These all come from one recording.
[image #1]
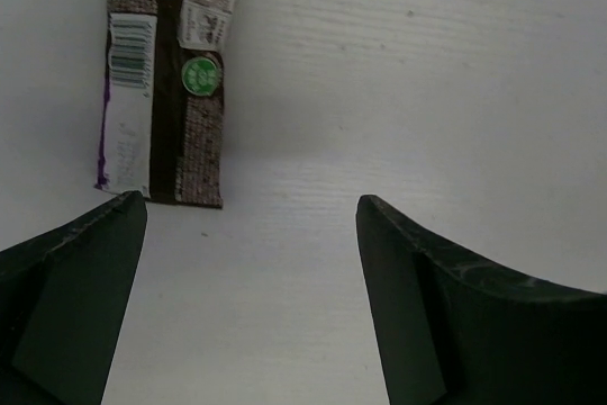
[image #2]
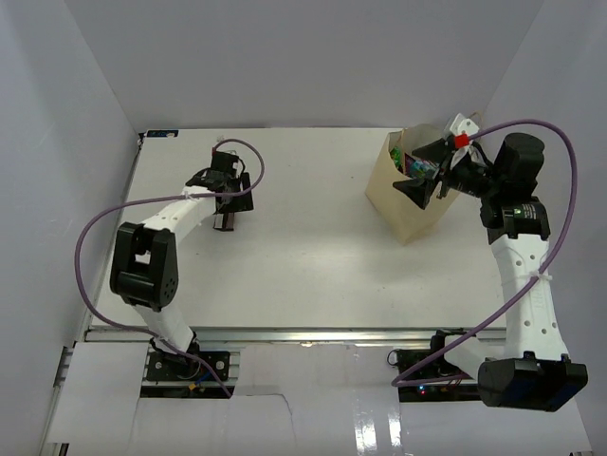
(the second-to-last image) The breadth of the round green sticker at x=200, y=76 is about 1.8 cm.
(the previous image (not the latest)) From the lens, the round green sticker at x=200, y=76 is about 19.2 cm away.
